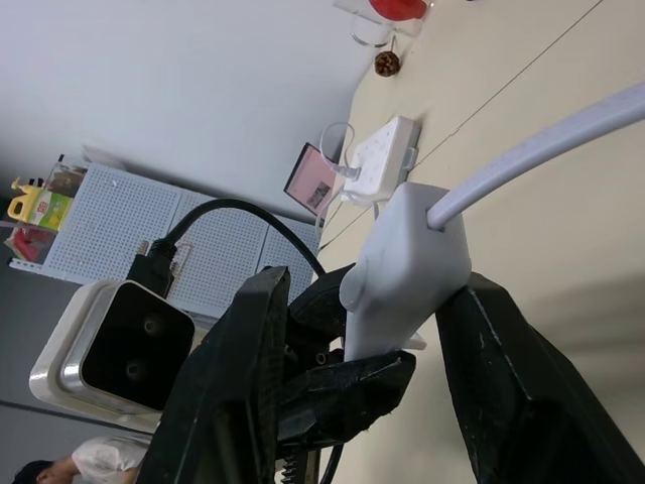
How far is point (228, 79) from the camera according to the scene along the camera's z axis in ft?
2.733

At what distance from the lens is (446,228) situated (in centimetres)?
7.8

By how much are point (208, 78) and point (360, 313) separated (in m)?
0.869

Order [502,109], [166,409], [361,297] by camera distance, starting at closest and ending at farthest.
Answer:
[166,409] → [361,297] → [502,109]

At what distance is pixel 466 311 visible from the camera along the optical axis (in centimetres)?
7.6

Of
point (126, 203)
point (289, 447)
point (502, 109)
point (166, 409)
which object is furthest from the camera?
point (126, 203)

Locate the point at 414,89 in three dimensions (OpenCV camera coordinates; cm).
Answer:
(11.8, -18.6, 48.1)

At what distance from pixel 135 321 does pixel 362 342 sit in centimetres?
9.2

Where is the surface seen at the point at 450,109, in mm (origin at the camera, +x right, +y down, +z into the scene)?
(123, -122, 363)

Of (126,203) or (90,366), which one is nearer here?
(90,366)

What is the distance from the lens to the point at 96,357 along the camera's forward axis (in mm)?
127

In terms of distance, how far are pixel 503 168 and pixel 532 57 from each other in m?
0.245

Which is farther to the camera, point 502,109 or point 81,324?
point 502,109

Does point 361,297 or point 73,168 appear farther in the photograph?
point 73,168

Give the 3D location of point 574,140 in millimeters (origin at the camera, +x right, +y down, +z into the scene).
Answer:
(41, -16, 62)

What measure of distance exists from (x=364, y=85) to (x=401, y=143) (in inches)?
15.06

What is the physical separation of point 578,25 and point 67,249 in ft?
4.406

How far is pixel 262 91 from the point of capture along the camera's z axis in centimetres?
84.3

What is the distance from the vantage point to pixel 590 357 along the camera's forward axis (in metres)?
0.156

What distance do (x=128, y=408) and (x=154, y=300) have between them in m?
0.040

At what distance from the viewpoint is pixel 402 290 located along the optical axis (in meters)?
0.078

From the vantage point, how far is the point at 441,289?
0.253ft

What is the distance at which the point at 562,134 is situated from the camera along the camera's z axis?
63 mm
